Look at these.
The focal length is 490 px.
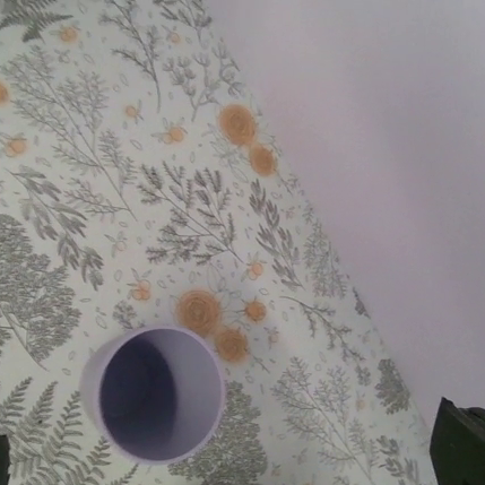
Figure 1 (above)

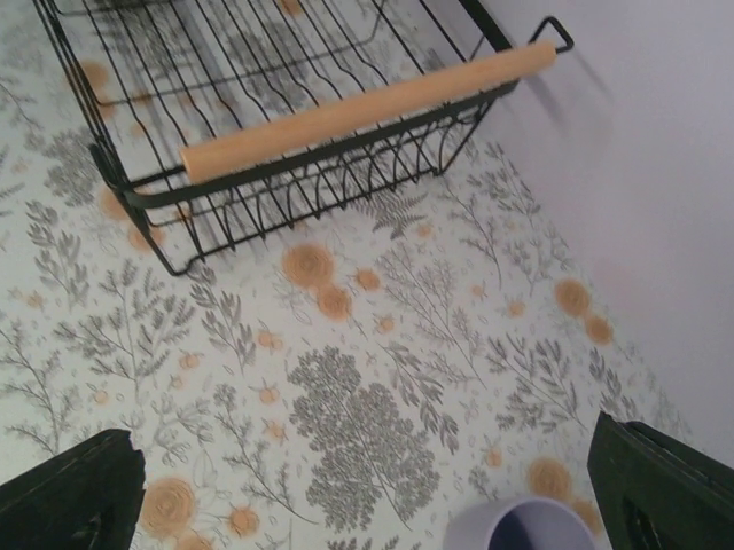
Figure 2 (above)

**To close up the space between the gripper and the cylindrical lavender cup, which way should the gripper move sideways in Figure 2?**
right

